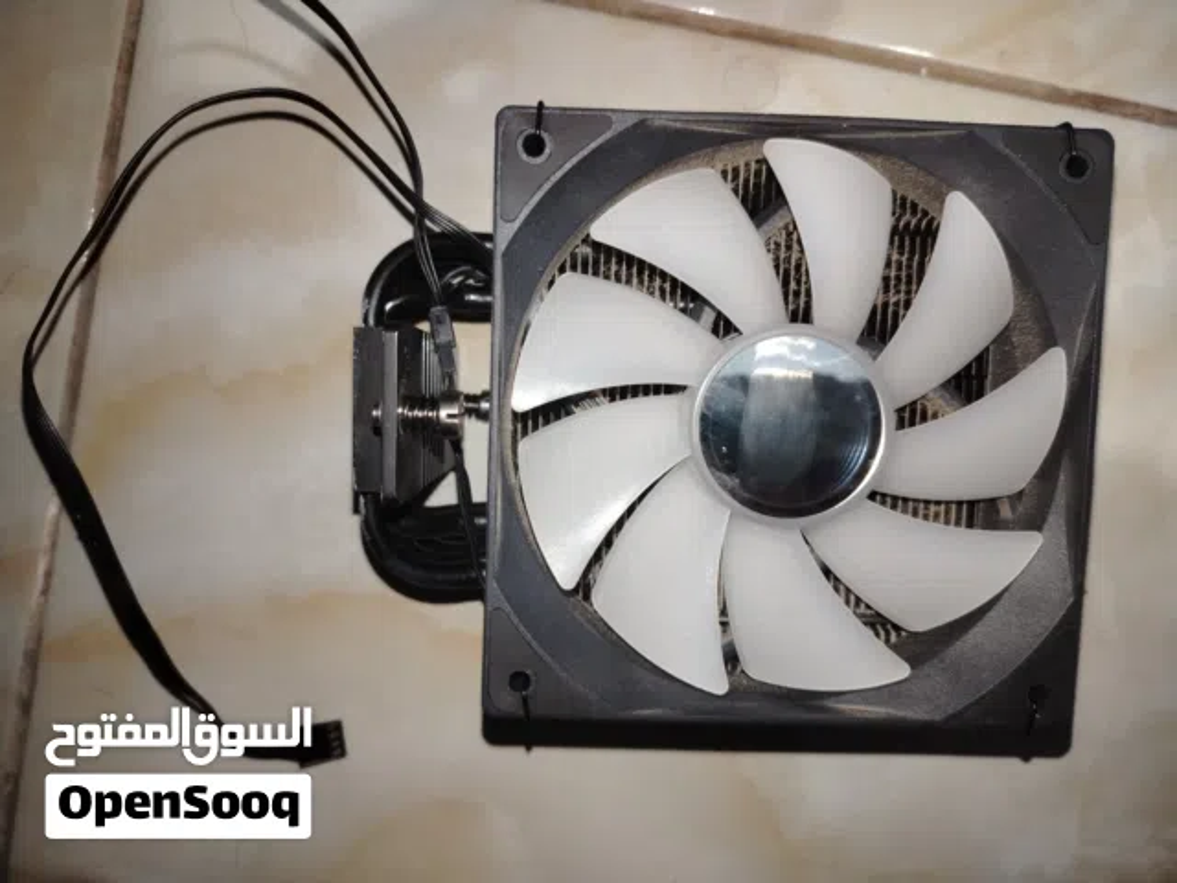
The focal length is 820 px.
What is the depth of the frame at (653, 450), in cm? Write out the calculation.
Edges: (798, 115), (798, 750)
Real size ≈ 13.5 cm
Apparent size = 750 - 115 = 635 px
Depth = focal length × real size / apparent size = 820 × 13.5 / 635 = 17.4 cm
